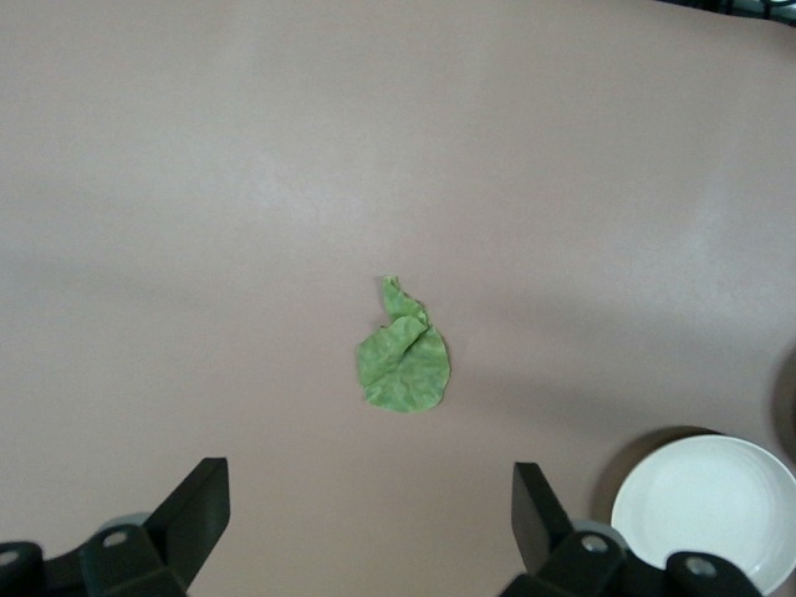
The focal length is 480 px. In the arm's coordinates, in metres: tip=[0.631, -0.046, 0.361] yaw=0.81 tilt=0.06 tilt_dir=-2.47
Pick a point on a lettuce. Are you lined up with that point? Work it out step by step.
Lettuce: at (403, 356)
Going straight down, the gripper lands at: (413, 336)
Offset right in the image ~ -0.010 m
Offset up in the image ~ -0.024 m
Image right, in the arm's axes = (cos(yaw), sin(yaw)) = (cos(0.81), sin(0.81)) = (0.689, 0.724)
Image up, in the arm's axes = (-sin(yaw), cos(yaw)) = (-0.724, 0.689)
Move = offset right * image right + offset up * image up = -0.010 * (0.689, 0.724) + (-0.024) * (-0.724, 0.689) = (0.010, -0.024) m
Target = tip + move = (0.631, -0.046) + (0.010, -0.024) = (0.641, -0.070) m
Length of the move = sqrt(0.010**2 + (-0.024)**2) = 0.026 m
Lined up (within 0.02 m)? 0.026 >= 0.02, so no
